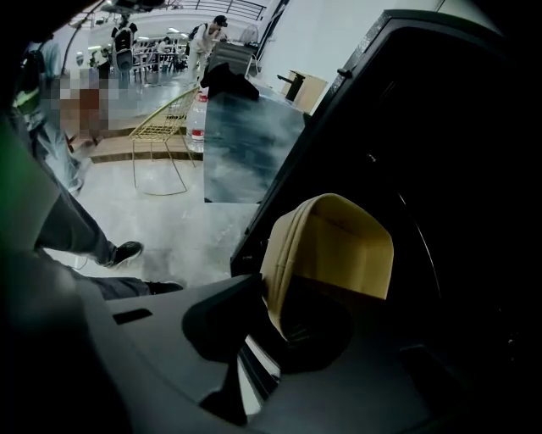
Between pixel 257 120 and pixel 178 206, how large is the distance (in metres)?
0.805

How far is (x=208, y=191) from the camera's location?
0.850 meters

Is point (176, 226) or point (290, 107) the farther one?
point (176, 226)

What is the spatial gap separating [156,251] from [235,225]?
1.911 ft

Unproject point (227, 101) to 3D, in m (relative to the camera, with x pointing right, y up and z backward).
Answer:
(-0.182, 0.469, -0.400)

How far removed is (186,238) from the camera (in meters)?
0.765

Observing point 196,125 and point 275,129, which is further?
point 196,125

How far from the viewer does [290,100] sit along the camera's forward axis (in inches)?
24.11

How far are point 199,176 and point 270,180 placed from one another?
2.147 ft

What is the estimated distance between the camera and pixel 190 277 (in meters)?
0.663

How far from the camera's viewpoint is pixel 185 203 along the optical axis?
866 millimetres

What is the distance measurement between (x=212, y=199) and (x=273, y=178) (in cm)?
48.6

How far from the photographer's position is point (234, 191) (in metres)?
0.915

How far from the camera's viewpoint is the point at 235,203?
1049 millimetres

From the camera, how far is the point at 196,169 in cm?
104.6

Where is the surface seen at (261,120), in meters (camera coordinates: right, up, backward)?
(-0.051, 0.451, -0.520)

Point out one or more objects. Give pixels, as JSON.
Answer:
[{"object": "container", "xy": [339, 247]}]

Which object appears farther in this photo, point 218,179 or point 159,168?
point 159,168
